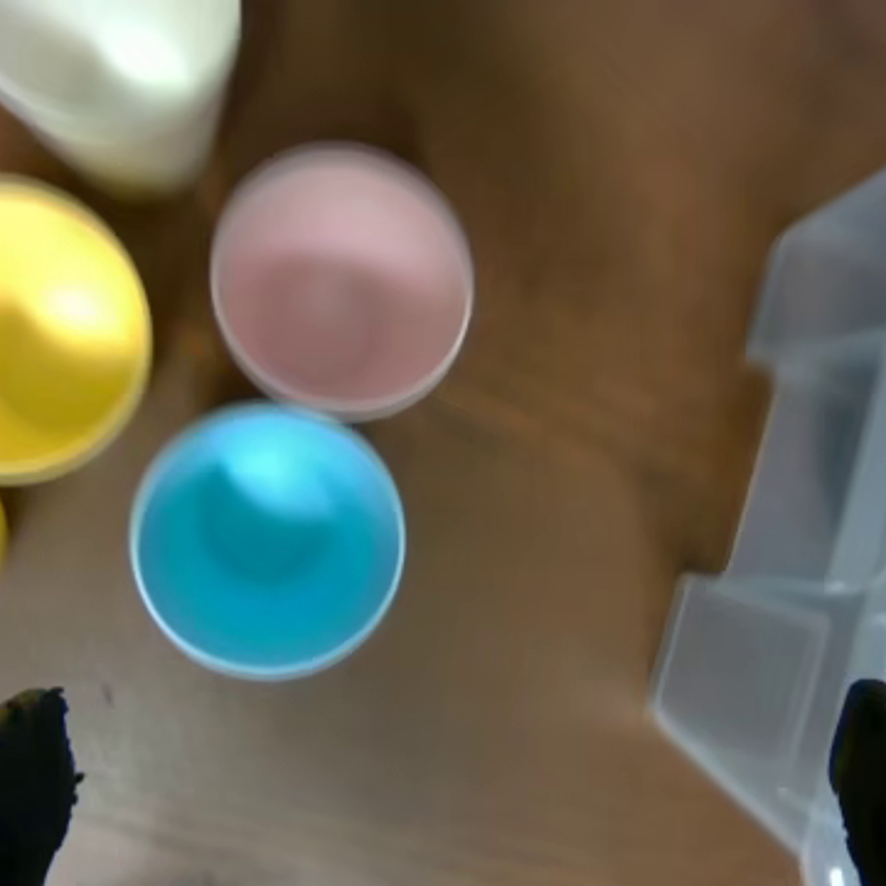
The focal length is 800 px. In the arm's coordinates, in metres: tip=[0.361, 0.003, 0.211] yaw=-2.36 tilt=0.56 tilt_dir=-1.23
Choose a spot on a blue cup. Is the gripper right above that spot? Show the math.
Blue cup: pixel (269, 508)
Spot straight below the gripper: (287, 554)
Error right in the picture ~ -0.006 m
Error up in the picture ~ 0.018 m
Picture right, in the arm's axes = (cos(yaw), sin(yaw)) = (cos(-2.36), sin(-2.36)) = (-0.710, -0.704)
Picture up, in the arm's axes = (-sin(yaw), cos(yaw)) = (0.704, -0.710)
Move = error right * picture right + error up * picture up = -0.006 * (-0.710, -0.704) + 0.018 * (0.704, -0.710) = (0.017, -0.009) m
Goal = tip + move = (0.361, 0.003) + (0.017, -0.009) = (0.378, -0.006) m
Length of the move = sqrt(0.017**2 + (-0.009)**2) = 0.019 m
Lined up (within 0.02 m)? 0.019 < 0.02, so yes
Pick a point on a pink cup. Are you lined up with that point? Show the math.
Pink cup: pixel (340, 247)
Spot straight below the gripper: (287, 554)
Error right in the picture ~ 0.016 m
Error up in the picture ~ 0.114 m
Picture right, in the arm's axes = (cos(yaw), sin(yaw)) = (cos(-2.36), sin(-2.36)) = (-0.710, -0.704)
Picture up, in the arm's axes = (-sin(yaw), cos(yaw)) = (0.704, -0.710)
Move = error right * picture right + error up * picture up = 0.016 * (-0.710, -0.704) + 0.114 * (0.704, -0.710) = (0.069, -0.092) m
Goal = tip + move = (0.361, 0.003) + (0.069, -0.092) = (0.430, -0.089) m
Length of the move = sqrt(0.069**2 + (-0.092)**2) = 0.115 m
Lined up (within 0.02 m)? 0.115 >= 0.02, so no
